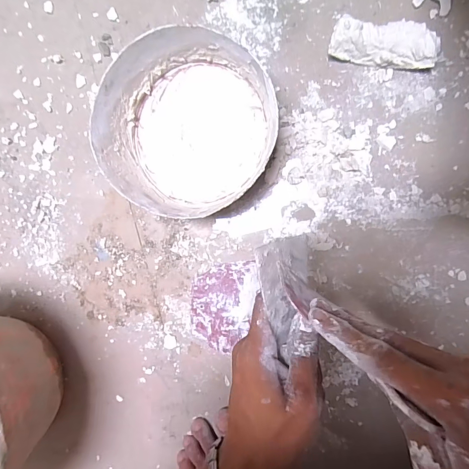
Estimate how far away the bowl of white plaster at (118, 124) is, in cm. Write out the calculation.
Endpoints: (182, 25), (182, 218)
Actual size: about 21.1 cm
Apparent size = 218 - 25 = 193 px
Focal length: about 350 px
Depth = focal length * actual size / apparent size = 350 * 21.1 / 193 = 38.3 cm
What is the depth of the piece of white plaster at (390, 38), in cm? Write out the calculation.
Endpoints: (330, 37), (440, 48)
Actual size: about 11.5 cm
Apparent size = sqrt((440 - 330)^2 + (48 - 37)^2) = 111 px
Depth = focal length * actual size / apparent size = 350 * 11.5 / 111 = 36.3 cm
